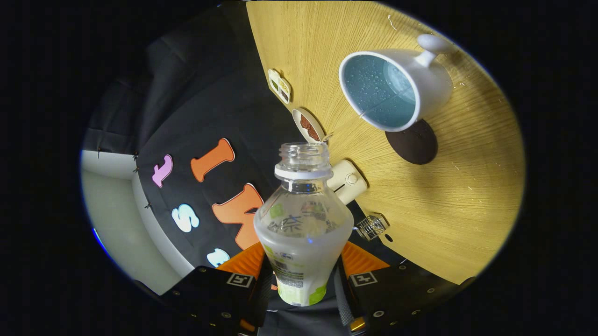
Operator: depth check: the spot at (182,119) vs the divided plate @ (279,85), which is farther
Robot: The spot at (182,119).
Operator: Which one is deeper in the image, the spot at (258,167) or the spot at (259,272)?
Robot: The spot at (258,167).
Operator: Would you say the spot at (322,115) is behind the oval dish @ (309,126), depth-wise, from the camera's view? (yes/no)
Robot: No.
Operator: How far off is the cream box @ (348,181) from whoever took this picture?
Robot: 39.0 cm.
